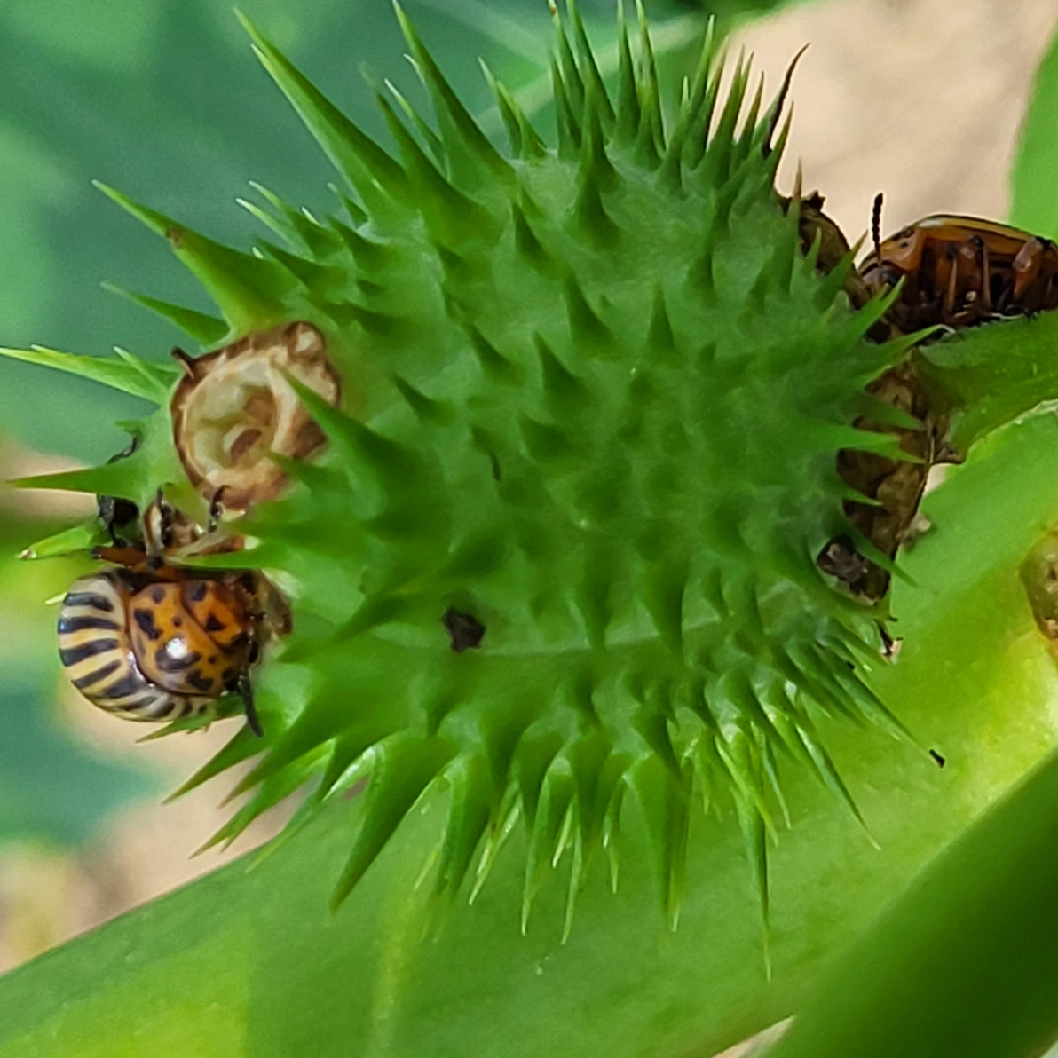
how wide is the spiky green seed pod at pixel (548, 472), more than 2 cm? Write 1 for yes and 0 for no. Answer: 1
Measure the striped beetle at pixel (163, 629) to the spiky green seed pod at pixel (548, 472), straight line. Answer: 1.9 cm.
Work out how far the colorado potato beetle at pixel (969, 273) is from the camera's viewpoint. Answer: 13.4 cm.
